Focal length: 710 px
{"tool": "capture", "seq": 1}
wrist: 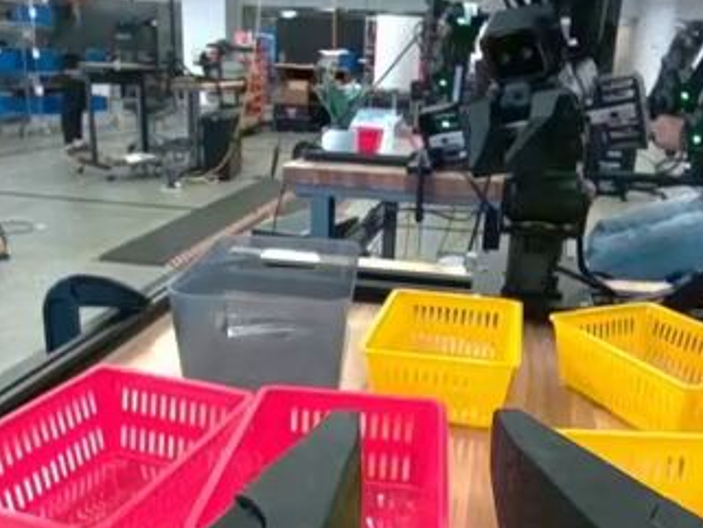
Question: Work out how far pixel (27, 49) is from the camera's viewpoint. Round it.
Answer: 4.73 m.

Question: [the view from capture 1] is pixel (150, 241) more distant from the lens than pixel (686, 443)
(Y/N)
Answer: Y.

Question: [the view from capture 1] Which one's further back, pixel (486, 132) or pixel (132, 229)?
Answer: Pixel (132, 229).

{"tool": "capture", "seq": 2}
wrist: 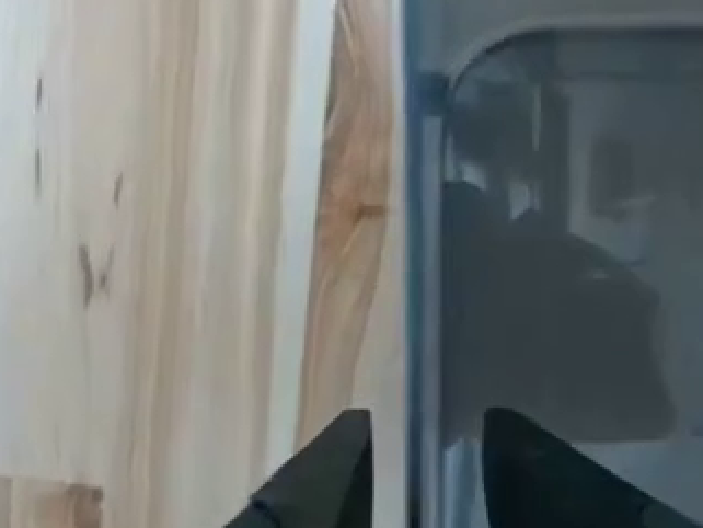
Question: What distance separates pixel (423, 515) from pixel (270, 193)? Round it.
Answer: 0.09 m.

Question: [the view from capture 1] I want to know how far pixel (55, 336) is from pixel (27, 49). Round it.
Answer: 4.64 m.

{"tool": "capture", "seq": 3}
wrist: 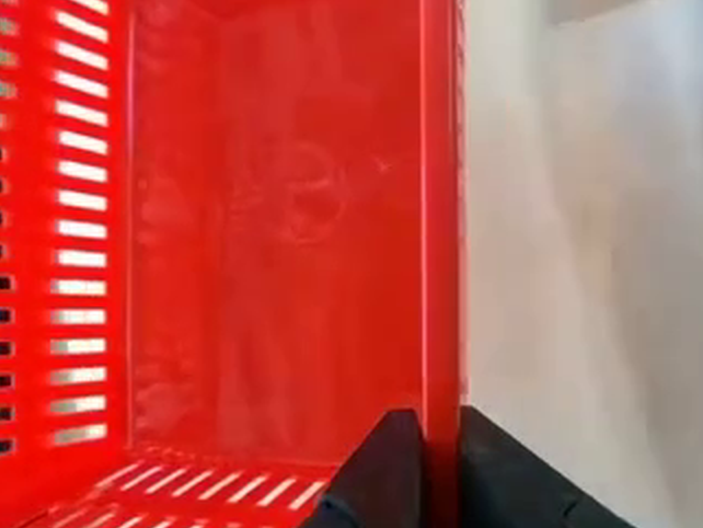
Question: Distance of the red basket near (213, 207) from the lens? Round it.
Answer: 0.19 m.

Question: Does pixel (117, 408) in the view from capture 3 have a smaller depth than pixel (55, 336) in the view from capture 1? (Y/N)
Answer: Y.

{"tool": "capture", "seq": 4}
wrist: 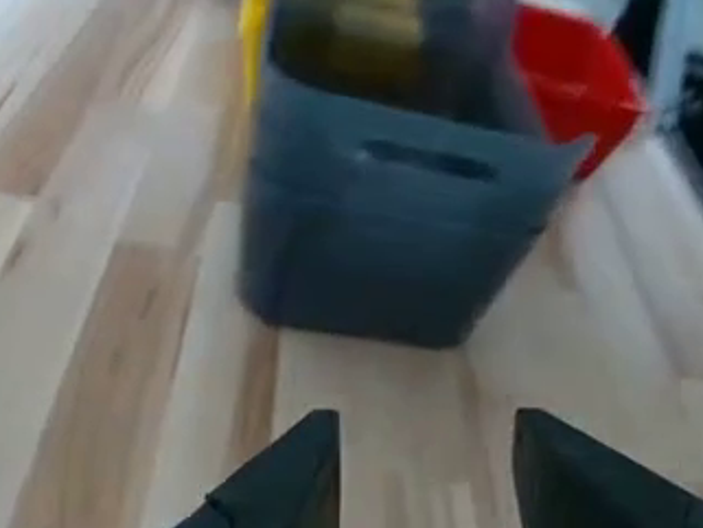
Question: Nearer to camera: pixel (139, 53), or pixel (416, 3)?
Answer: Pixel (416, 3).

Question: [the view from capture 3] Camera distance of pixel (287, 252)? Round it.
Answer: 0.18 m.

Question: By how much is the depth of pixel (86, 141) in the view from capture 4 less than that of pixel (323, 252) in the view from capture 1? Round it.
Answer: 0.31 m.

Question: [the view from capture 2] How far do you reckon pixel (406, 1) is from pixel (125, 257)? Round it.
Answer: 0.09 m.

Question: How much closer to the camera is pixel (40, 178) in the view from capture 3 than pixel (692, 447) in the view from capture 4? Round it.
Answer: 0.18 m.

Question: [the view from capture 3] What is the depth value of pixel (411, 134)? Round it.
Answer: 0.17 m.

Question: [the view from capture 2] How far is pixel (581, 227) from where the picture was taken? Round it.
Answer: 0.16 m.

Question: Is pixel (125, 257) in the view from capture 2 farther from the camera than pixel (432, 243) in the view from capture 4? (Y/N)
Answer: N.

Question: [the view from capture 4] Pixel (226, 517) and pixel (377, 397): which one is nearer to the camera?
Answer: Pixel (226, 517).

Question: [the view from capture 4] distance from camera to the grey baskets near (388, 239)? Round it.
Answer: 0.31 m.

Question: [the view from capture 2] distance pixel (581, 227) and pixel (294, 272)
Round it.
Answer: 0.07 m.

